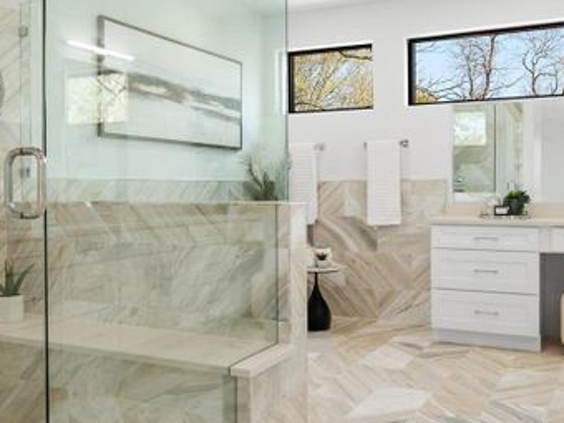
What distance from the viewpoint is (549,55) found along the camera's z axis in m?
4.19

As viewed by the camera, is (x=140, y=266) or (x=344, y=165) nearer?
(x=140, y=266)

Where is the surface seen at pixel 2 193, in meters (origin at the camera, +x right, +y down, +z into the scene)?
(-1.16, -0.09, 2.73)

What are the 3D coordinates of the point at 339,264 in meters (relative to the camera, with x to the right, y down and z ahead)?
(0.49, 0.42, 4.86)

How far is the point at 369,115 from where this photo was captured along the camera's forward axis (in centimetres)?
485

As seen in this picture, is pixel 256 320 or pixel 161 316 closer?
pixel 161 316

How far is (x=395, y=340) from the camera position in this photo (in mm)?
4110

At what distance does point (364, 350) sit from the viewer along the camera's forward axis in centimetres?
391

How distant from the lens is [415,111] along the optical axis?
15.2ft

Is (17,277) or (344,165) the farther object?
(344,165)

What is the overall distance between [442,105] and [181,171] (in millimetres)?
2985

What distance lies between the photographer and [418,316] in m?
4.57

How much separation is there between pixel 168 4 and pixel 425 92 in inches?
121

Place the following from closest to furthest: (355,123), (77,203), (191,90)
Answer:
(77,203), (191,90), (355,123)

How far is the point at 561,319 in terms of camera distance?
3692 millimetres

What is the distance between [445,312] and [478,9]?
7.48 feet

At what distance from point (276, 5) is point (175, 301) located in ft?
4.32

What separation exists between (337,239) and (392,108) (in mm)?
1146

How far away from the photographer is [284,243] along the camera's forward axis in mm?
2494

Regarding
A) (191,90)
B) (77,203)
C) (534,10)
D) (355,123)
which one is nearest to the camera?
(77,203)

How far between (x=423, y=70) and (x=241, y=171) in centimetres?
283

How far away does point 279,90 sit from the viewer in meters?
2.55

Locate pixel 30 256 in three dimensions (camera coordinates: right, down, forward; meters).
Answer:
(-0.76, 0.13, 2.00)
